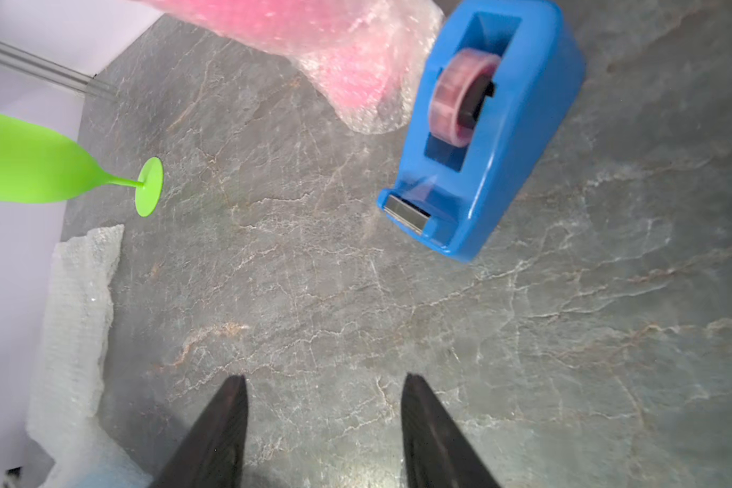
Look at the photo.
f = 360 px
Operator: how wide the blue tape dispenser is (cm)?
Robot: Roughly 6.7cm.
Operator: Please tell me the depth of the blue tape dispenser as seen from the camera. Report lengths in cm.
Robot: Roughly 15.5cm.
